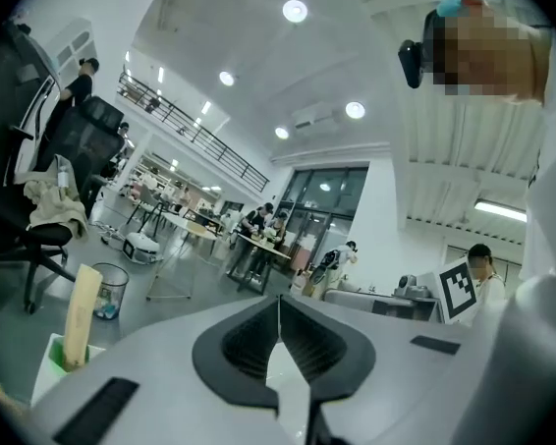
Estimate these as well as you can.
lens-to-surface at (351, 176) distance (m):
5.2
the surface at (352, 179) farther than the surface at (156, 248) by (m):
3.5
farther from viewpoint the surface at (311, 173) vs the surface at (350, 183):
surface at (311, 173)
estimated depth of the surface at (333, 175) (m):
5.7
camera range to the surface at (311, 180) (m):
6.5
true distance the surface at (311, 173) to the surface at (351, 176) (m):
1.9
